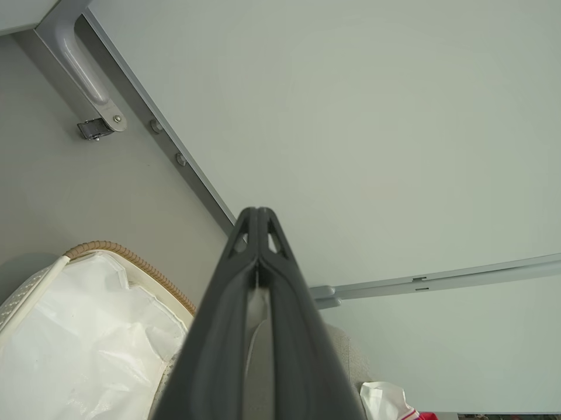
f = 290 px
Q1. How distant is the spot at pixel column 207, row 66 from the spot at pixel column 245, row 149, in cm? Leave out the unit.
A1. 18.9

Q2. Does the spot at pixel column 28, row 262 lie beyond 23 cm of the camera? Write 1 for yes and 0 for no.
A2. 1

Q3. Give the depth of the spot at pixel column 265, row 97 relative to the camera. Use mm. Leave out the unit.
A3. 561

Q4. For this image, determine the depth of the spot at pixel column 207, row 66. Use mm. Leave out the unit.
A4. 533

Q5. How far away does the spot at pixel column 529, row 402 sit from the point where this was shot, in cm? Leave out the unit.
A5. 122.5

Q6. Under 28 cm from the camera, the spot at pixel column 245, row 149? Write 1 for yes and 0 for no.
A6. 0

